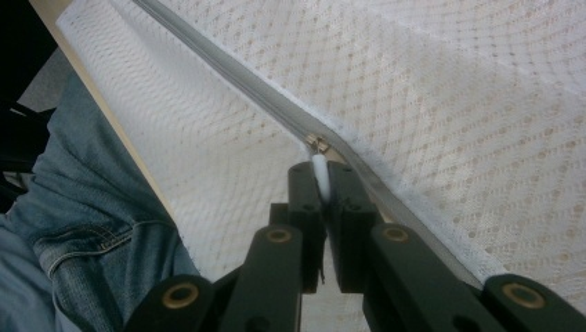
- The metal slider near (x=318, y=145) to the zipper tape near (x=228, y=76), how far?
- 7.4 centimetres
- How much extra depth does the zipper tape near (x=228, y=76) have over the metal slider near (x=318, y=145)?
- 3.4 centimetres
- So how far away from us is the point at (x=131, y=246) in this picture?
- 26.3 centimetres
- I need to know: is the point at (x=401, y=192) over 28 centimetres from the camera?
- Nope
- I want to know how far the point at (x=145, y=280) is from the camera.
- 25.5 centimetres
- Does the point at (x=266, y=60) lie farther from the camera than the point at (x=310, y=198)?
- Yep
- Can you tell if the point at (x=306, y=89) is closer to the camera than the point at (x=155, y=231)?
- Yep
